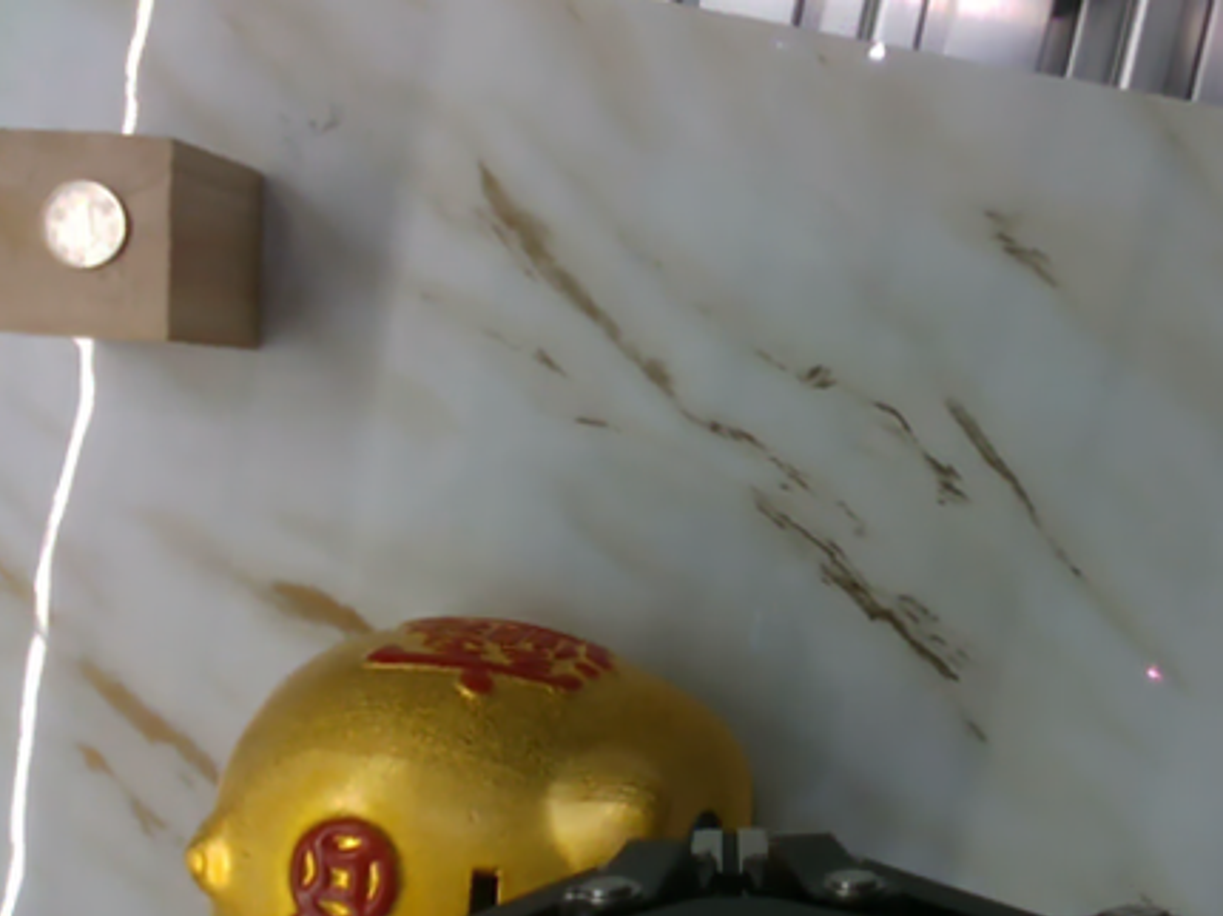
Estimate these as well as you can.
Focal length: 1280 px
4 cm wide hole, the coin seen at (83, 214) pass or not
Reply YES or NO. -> YES.
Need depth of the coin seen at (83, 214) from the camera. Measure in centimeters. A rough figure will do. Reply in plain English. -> The depth is 37 cm.
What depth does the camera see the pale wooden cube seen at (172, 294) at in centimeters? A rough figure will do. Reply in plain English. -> I'd estimate 38 cm.
